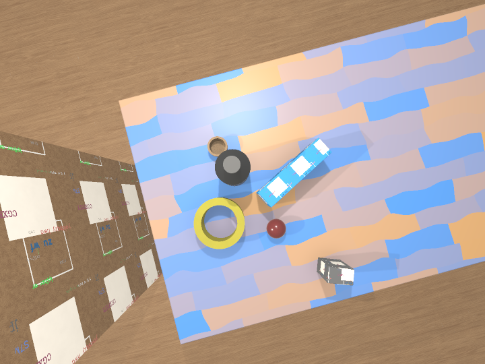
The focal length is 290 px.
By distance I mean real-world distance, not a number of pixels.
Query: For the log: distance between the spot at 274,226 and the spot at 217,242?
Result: 4.9 inches
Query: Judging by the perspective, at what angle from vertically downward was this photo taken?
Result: 2°
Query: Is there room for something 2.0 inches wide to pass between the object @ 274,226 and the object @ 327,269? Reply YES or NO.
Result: YES
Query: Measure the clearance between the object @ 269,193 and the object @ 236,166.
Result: 1.4 inches
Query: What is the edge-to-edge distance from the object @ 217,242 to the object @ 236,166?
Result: 1.1 inches
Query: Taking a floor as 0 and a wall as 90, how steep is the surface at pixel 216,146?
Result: 1°
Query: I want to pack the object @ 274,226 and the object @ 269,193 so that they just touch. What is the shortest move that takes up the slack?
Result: 1.2 inches
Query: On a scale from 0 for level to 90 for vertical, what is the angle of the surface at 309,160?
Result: 0°
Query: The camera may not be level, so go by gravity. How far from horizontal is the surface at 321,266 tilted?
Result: 90°
